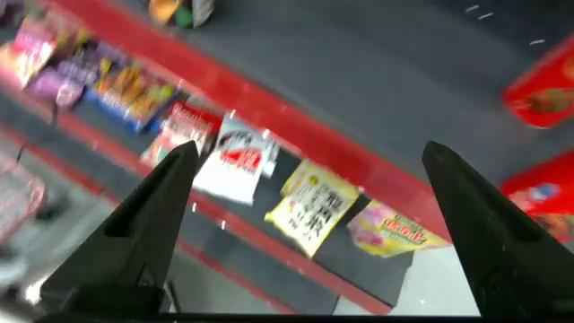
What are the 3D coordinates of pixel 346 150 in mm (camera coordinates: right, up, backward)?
(57, 9, -278)

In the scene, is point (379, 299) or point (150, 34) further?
point (379, 299)

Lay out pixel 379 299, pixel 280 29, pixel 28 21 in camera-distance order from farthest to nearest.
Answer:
pixel 28 21
pixel 379 299
pixel 280 29

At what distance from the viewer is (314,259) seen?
656mm

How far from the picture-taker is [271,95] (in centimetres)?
28.0

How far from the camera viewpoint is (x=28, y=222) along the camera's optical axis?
1.01 m

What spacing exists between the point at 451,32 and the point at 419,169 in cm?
24.9

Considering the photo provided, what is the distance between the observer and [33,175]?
1.04 meters

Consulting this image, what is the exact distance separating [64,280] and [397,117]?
0.29 meters

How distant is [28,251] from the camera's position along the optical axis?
3.275 ft

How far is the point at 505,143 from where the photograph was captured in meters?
0.32

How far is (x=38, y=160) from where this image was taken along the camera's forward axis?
1.08m

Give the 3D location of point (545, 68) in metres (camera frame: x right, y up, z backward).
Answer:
(0.273, 0.095, -0.313)

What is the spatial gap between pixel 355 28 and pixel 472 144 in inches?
7.39

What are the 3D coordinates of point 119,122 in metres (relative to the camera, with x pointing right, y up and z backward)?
(-0.387, 0.086, -0.694)

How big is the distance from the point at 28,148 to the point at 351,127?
1240 millimetres

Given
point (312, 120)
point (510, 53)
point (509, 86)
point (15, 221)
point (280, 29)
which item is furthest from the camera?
point (15, 221)

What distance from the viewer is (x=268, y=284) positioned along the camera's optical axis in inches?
39.29

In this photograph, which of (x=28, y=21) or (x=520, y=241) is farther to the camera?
(x=28, y=21)

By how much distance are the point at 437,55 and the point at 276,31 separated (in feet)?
0.68

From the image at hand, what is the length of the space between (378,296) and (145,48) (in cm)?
64.7

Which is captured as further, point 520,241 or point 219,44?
point 219,44

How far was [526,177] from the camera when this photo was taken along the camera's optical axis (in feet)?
0.88
